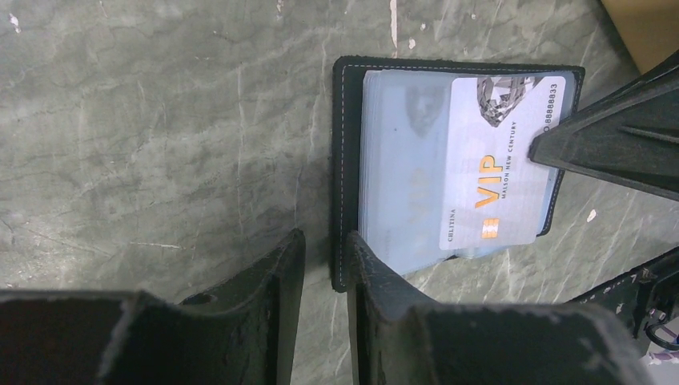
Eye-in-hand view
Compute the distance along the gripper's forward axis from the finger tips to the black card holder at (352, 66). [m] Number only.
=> 0.044
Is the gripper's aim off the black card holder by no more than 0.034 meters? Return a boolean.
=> False
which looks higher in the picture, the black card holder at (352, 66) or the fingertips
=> The black card holder at (352, 66)
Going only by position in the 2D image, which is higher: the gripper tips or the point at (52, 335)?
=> The gripper tips
